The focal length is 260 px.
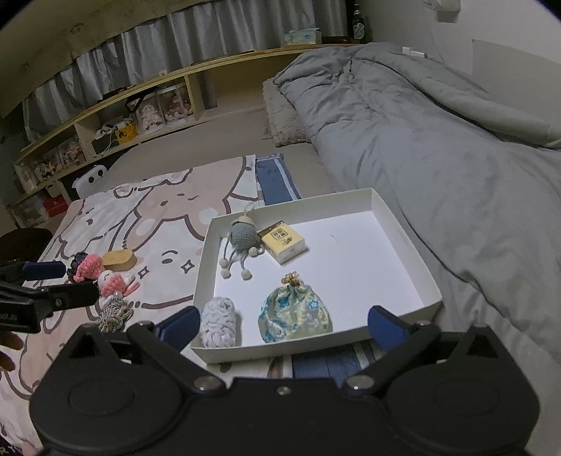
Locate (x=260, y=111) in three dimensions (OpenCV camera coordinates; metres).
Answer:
(-0.125, -0.633, 1.139)

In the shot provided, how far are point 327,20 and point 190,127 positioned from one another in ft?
3.304

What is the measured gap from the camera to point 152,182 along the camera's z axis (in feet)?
2.441

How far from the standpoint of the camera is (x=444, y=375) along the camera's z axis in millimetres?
51

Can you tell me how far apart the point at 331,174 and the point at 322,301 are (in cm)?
34.4

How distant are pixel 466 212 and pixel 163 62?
5.366 ft

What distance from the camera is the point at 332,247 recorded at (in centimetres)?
43.8

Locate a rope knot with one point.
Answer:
[114, 312]

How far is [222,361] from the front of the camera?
0.990 ft

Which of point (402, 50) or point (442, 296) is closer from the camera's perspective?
point (442, 296)

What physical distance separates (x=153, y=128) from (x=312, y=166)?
1.003 meters

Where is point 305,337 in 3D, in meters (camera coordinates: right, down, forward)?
(0.022, 0.105, 0.275)

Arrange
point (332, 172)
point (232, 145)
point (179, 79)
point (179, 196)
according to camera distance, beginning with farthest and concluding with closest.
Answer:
point (179, 79) → point (232, 145) → point (179, 196) → point (332, 172)

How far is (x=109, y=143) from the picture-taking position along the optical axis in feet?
3.813

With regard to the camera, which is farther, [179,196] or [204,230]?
[179,196]

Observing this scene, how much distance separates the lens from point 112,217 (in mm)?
639

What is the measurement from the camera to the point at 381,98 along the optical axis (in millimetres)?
609

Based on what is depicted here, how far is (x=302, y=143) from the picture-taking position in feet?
2.838
